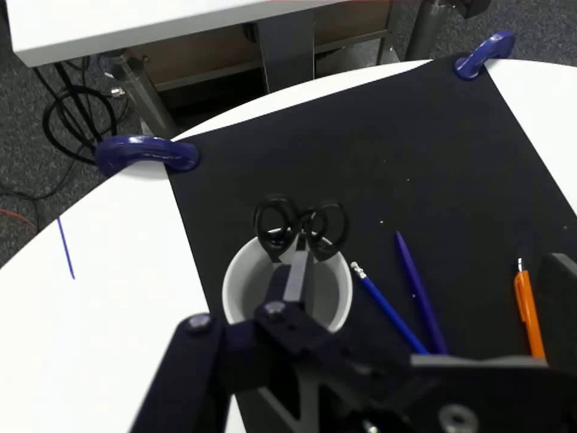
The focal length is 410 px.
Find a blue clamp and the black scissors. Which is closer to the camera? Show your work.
Blue clamp: at (495, 49), depth ~ 47.7 cm
Black scissors: at (303, 223), depth ~ 27.1 cm
Depths: 27.1 < 47.7
Closer: black scissors
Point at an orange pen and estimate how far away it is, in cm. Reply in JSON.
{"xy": [522, 283], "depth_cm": 38.7}
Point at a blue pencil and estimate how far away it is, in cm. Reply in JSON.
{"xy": [369, 286], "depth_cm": 37.9}
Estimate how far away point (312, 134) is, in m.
0.44
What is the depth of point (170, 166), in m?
0.41
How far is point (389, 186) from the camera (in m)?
0.42
